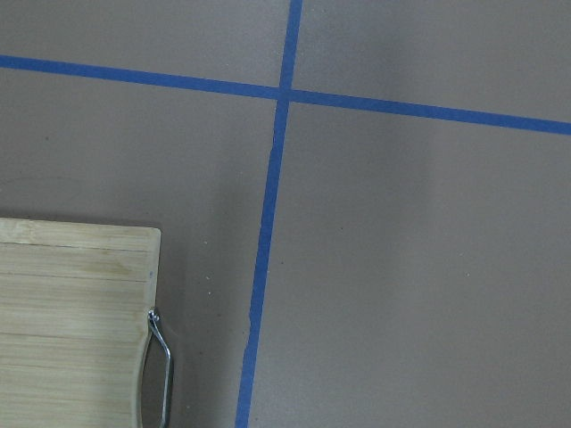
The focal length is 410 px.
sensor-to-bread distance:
no bread visible
metal handle in view:
yes
